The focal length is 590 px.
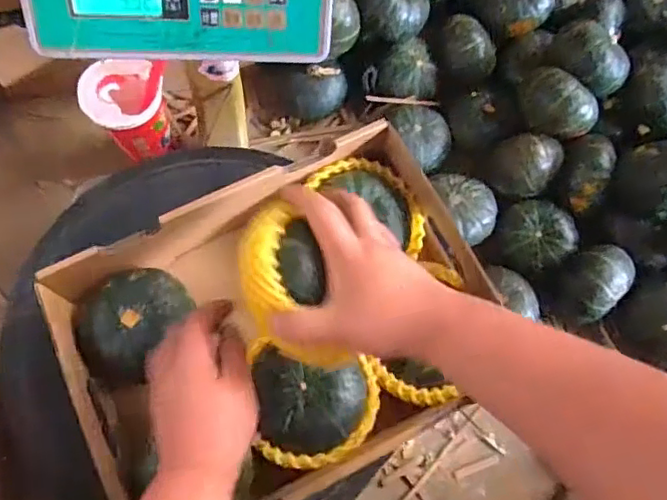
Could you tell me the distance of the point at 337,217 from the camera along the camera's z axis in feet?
1.31

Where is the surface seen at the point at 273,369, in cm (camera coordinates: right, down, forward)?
(-5.1, 9.8, 49.8)

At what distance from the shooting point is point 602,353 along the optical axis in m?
0.32

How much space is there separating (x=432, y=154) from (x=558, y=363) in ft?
1.41

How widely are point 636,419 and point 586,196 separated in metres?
0.43

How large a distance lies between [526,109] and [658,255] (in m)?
0.22

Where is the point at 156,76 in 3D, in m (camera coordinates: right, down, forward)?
(-0.191, -0.187, 0.615)

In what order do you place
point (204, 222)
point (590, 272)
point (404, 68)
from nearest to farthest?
point (204, 222) → point (590, 272) → point (404, 68)

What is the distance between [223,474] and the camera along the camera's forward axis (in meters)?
0.37

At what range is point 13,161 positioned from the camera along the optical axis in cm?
76.8

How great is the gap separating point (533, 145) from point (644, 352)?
0.859 ft

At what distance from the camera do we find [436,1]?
0.76m

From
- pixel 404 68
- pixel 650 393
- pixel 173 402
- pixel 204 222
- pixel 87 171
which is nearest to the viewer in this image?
pixel 650 393

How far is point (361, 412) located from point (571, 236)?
34.7cm

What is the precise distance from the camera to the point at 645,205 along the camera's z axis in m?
0.65

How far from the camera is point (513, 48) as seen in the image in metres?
0.76

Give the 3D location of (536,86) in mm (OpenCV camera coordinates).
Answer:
(237, -193, 681)

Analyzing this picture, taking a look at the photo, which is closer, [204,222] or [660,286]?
[204,222]

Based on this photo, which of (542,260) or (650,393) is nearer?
(650,393)

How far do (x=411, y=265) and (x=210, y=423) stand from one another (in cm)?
16.5

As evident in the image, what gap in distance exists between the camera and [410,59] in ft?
2.37

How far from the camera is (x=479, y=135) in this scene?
0.72 meters

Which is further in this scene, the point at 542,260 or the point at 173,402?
the point at 542,260
